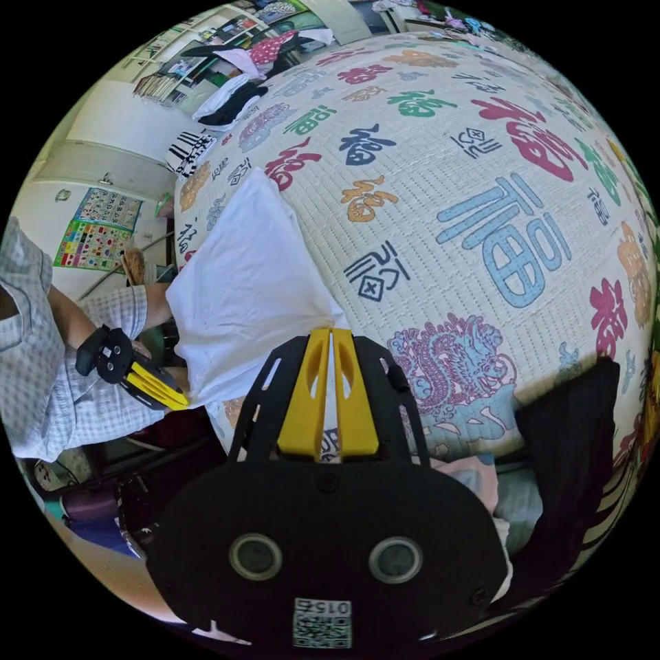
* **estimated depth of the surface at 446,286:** 15.8 centimeters
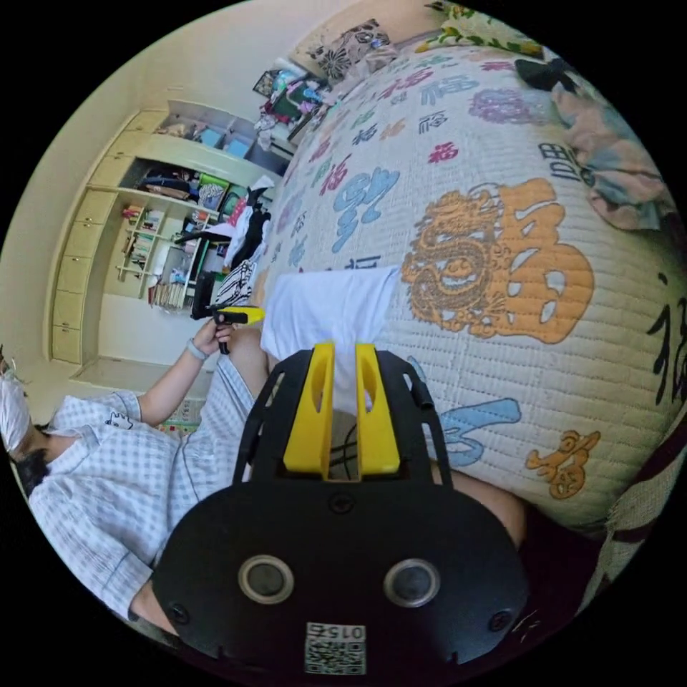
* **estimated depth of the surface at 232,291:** 63.8 centimeters
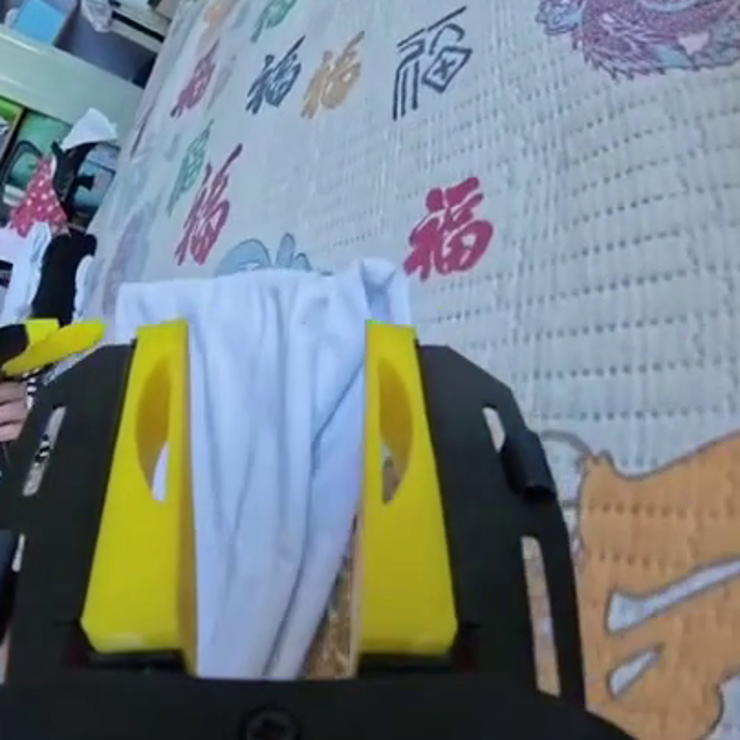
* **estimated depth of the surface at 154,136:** 64.6 centimeters
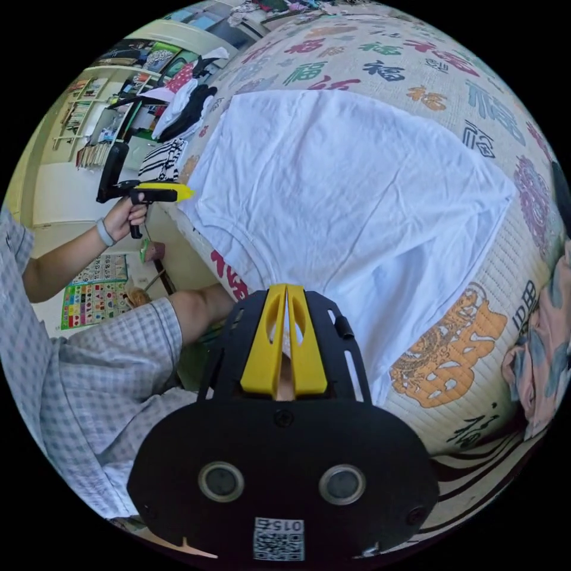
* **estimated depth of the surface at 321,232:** 18.8 centimeters
